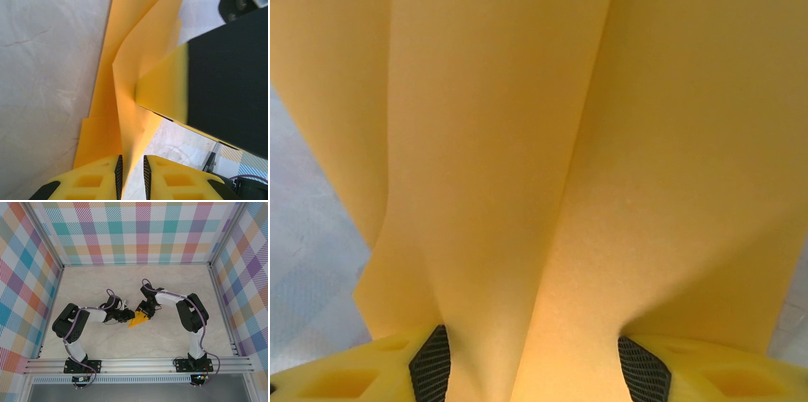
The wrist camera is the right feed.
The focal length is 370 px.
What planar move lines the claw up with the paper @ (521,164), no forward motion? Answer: 0.1 in left, 2.0 in up
